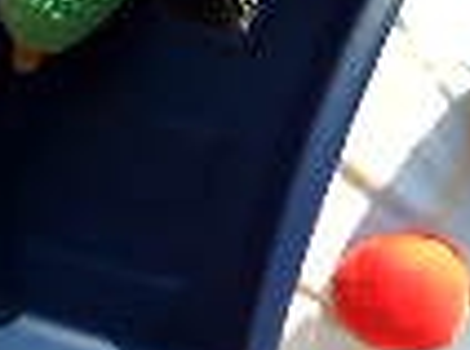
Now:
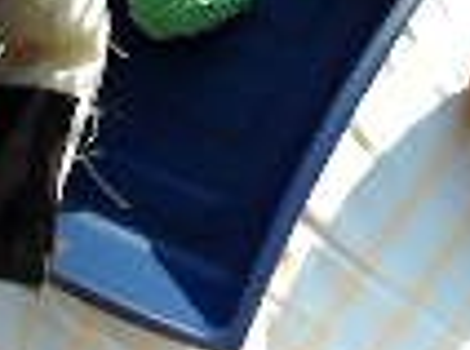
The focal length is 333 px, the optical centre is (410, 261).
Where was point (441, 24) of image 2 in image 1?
[438, 3]
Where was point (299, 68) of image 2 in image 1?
[251, 92]
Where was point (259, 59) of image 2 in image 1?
[196, 90]
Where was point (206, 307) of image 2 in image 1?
out of view
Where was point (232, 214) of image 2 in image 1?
[201, 300]
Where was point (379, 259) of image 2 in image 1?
hidden
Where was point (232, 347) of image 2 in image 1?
out of view
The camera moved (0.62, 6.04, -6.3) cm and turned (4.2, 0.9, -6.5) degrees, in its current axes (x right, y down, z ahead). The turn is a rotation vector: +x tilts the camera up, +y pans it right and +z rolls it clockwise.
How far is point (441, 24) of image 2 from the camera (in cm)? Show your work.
Same point in image 1: (438, 3)
Lens distortion: too large to triangulate
Estimated depth ≈ 26.9 cm
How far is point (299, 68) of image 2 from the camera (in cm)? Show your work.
Same point in image 1: (251, 92)
Lens distortion: too large to triangulate
Estimated depth ≈ 23.6 cm
